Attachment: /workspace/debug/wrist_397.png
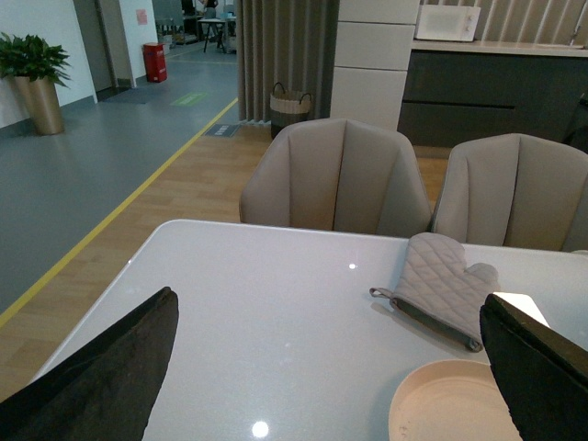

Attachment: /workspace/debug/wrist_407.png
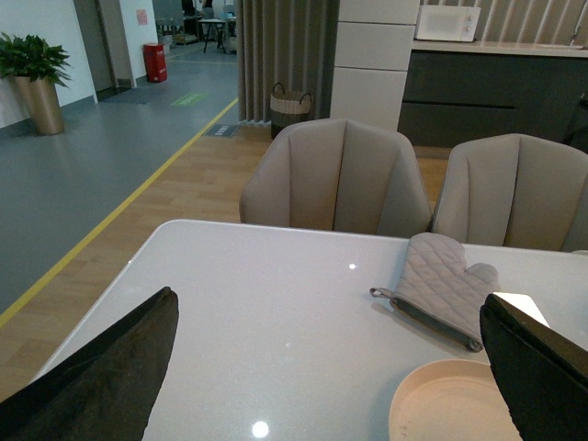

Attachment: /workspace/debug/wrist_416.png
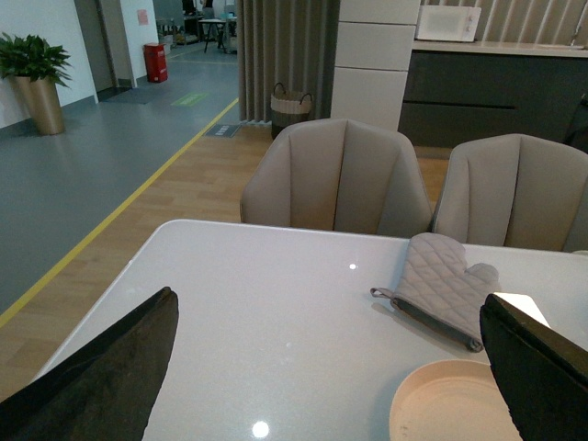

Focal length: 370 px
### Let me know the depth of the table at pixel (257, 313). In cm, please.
Somewhere near 57.9 cm.

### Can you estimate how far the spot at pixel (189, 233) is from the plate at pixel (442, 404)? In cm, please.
Straight line: 56.3 cm.

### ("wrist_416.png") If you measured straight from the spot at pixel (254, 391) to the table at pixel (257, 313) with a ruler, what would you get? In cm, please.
Looks like 13.9 cm.

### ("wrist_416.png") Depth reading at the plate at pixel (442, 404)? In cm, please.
It's roughly 43.8 cm from the lens.

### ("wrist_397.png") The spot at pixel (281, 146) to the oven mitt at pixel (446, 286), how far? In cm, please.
My estimate is 52.9 cm.

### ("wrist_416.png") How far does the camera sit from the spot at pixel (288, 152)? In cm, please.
About 93.5 cm.

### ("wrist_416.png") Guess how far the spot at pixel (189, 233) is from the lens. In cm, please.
Its depth is about 78.1 cm.

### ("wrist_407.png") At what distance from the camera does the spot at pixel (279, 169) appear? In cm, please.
The camera is 93.8 cm from the spot at pixel (279, 169).

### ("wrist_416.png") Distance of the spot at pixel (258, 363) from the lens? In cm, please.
The spot at pixel (258, 363) sits about 49.6 cm away.

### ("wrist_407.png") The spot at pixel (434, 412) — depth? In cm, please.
About 42.9 cm.

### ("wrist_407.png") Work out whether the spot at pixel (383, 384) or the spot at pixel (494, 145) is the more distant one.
The more distant is the spot at pixel (494, 145).

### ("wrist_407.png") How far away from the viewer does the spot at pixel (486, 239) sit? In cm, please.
88.5 cm or so.

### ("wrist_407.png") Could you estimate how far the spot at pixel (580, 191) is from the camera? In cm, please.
Close to 83.0 cm.

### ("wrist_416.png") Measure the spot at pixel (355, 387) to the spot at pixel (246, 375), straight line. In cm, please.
I get 14.1 cm.

